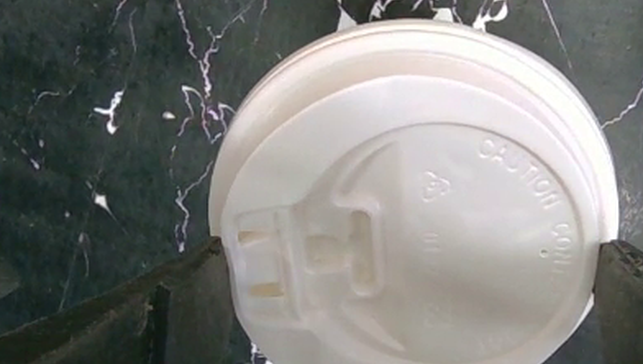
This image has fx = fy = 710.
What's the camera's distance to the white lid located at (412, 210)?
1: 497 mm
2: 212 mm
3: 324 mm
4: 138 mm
4
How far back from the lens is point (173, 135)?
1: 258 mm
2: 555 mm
1
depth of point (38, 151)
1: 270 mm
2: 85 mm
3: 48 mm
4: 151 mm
1
